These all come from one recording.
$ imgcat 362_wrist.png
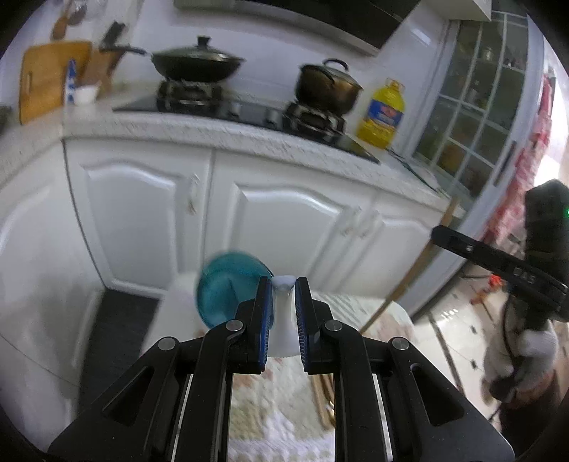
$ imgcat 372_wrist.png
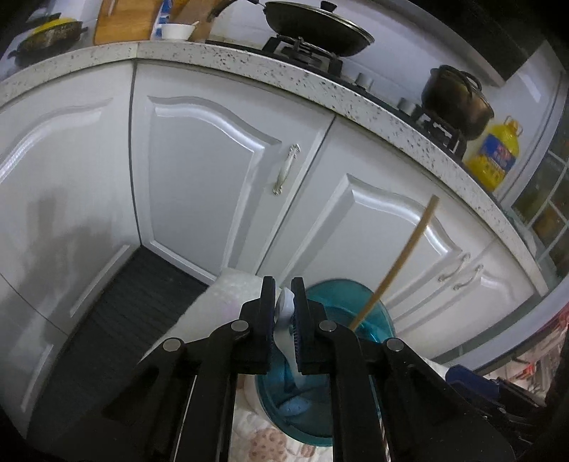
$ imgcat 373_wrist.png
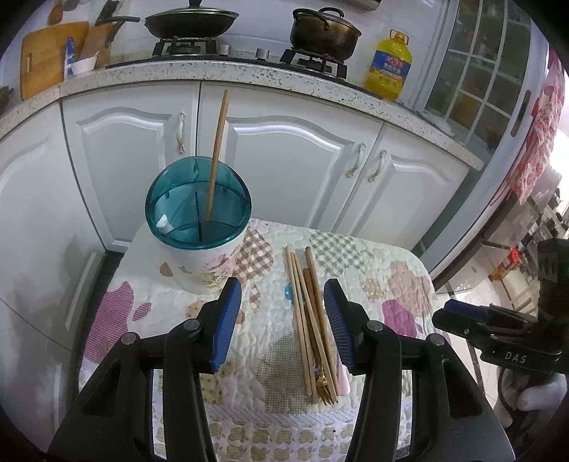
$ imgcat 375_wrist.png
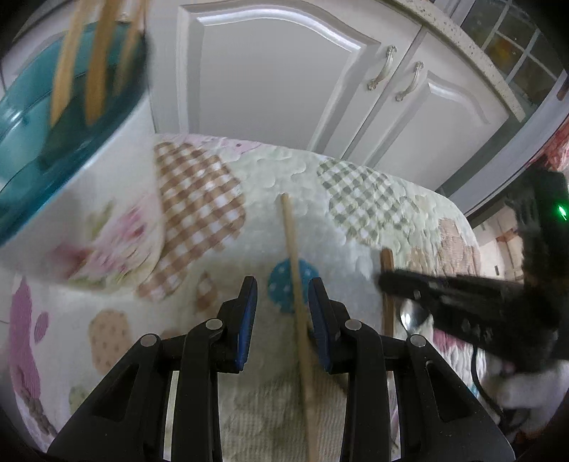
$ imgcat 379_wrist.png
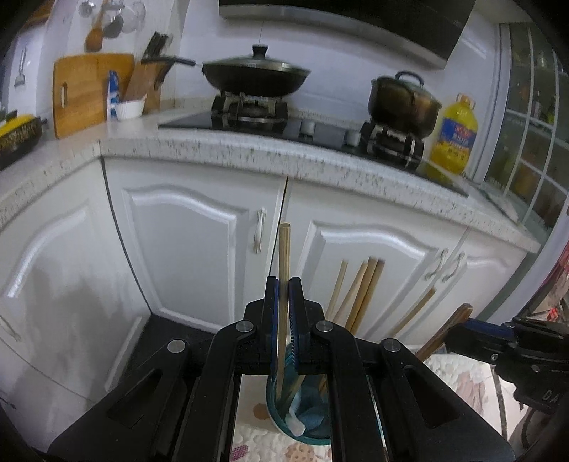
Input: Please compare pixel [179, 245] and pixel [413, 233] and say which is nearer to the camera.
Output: pixel [413, 233]
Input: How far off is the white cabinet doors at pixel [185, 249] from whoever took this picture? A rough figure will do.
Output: approximately 0.50 m
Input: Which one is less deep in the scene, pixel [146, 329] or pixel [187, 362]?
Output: pixel [187, 362]
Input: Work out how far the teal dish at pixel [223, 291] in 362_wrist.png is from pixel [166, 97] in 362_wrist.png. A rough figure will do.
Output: approximately 0.65 m
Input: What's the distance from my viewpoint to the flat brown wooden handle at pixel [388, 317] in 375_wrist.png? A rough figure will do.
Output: approximately 0.16 m
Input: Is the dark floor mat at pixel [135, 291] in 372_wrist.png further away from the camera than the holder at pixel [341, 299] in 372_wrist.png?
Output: yes
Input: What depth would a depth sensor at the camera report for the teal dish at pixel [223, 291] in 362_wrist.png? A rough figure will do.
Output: approximately 0.31 m
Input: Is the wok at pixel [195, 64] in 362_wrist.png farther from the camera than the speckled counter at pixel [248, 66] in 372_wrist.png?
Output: yes
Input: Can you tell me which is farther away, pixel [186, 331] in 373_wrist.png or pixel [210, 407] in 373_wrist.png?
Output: pixel [210, 407] in 373_wrist.png
